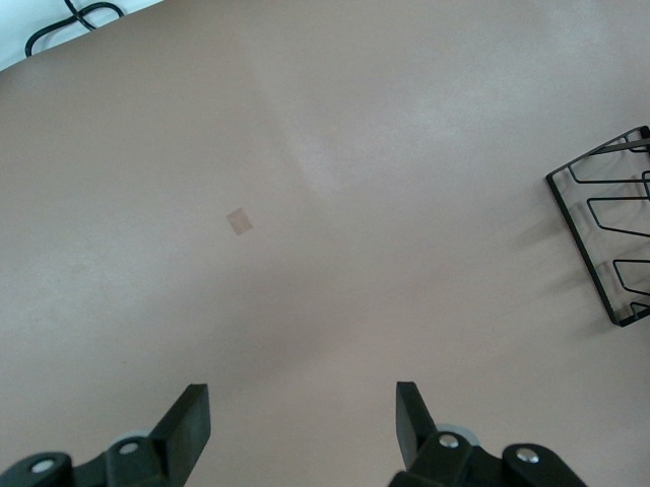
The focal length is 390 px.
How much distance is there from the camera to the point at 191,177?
1.644 ft

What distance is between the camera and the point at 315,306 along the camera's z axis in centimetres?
52.2

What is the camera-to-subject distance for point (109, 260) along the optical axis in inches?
20.27

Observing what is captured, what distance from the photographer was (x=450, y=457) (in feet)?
0.337

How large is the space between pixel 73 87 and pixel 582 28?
0.633 m

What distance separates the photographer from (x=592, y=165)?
498mm

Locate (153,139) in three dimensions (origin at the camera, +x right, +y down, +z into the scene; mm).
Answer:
(-220, -137, 495)

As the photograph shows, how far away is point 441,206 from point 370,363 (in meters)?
0.229

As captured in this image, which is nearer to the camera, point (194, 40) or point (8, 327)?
point (194, 40)

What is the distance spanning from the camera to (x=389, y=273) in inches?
20.32

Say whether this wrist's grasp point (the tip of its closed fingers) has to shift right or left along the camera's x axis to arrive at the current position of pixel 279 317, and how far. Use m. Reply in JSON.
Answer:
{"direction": "left", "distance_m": 0.054}

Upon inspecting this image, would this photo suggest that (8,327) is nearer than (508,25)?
No

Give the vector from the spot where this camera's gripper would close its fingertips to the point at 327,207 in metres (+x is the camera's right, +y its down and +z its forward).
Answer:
(0.010, -0.114, 0.341)

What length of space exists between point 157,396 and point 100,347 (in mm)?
103

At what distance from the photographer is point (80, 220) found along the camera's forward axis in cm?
50.9

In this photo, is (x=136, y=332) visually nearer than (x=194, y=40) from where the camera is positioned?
No

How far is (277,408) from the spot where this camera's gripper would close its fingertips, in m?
0.412

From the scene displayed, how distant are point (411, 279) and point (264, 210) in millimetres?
212

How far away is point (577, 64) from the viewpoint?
48.2cm

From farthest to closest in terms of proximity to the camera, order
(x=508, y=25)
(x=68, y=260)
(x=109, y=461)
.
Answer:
(x=68, y=260)
(x=508, y=25)
(x=109, y=461)

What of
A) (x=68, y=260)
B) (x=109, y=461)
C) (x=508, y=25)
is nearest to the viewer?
(x=109, y=461)

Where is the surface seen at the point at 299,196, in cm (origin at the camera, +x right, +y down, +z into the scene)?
(-3.7, -6.6, 50.4)

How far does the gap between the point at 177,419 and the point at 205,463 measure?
1.672ft

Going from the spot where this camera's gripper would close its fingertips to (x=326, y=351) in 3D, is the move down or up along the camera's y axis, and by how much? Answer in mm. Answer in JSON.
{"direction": "down", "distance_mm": 77}

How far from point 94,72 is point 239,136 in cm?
19.5

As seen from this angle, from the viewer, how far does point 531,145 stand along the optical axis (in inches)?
19.49

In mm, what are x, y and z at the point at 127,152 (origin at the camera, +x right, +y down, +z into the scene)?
(-255, -121, 497)
